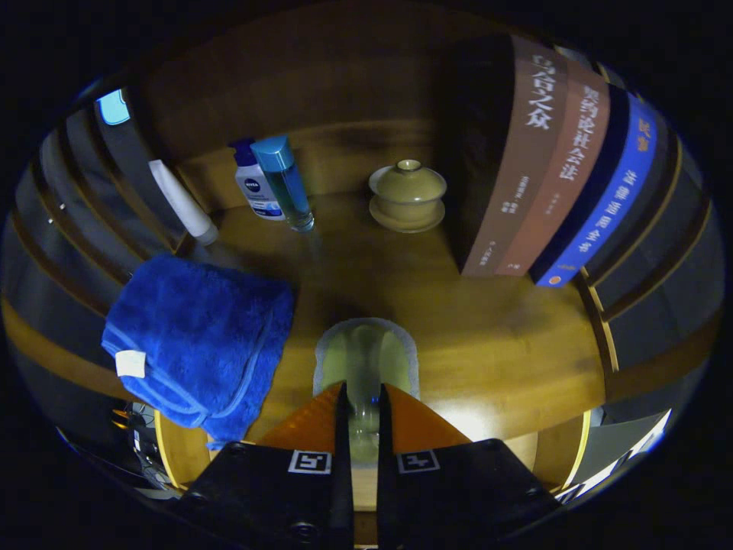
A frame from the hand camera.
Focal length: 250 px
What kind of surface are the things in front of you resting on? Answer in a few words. A brown wooden surface
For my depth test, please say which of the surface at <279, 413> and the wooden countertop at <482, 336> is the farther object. wooden countertop at <482, 336>
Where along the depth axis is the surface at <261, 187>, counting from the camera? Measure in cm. 26.0
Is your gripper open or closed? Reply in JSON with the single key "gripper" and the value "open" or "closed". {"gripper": "closed"}
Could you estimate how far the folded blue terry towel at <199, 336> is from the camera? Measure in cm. 16.1
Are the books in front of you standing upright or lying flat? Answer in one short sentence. The books are standing upright.
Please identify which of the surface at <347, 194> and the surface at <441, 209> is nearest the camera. surface at <441, 209>
